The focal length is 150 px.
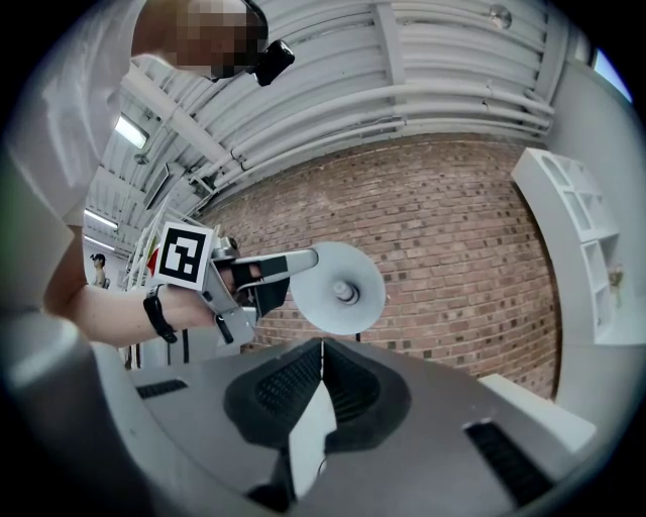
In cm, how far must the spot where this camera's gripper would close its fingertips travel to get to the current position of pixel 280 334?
92.2

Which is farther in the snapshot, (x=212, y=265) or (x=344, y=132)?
(x=344, y=132)

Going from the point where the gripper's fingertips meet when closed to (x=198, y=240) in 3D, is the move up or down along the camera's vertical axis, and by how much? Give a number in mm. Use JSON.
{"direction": "up", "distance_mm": 71}

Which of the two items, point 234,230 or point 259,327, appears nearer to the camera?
point 259,327

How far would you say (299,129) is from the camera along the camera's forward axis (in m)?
1.105

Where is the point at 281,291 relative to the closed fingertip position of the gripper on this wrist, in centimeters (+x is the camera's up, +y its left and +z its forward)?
(0.5, 5.7, 10.9)

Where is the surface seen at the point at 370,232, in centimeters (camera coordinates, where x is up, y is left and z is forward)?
(15.6, -27.8, 88.4)

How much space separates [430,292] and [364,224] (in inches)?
21.04

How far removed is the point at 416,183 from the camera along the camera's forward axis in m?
0.874

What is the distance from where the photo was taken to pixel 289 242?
1.067 meters

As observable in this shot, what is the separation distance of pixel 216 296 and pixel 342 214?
0.945m

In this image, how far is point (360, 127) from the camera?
103.6cm

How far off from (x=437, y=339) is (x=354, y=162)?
1.331m

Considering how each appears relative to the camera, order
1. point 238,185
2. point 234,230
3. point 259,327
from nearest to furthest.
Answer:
point 259,327, point 234,230, point 238,185

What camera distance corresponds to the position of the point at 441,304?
0.636 m

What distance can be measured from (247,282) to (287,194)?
1.259 meters

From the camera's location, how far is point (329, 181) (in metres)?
1.127

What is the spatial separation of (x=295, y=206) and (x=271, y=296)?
3.529 ft

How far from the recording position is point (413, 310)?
2.231ft

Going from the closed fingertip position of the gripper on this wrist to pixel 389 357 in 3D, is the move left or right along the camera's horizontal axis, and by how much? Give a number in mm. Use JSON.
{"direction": "right", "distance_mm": 42}

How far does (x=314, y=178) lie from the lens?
119.7cm

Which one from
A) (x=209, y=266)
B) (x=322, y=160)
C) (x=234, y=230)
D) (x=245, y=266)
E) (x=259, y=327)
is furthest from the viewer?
(x=234, y=230)

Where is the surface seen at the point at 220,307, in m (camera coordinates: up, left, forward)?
(-0.052, 0.110, 0.139)

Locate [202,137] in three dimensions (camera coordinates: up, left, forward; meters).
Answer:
(1.286, 1.298, 1.096)

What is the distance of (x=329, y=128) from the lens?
3.273 feet

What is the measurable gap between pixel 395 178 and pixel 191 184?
7.192ft

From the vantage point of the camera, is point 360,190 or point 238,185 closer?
point 360,190
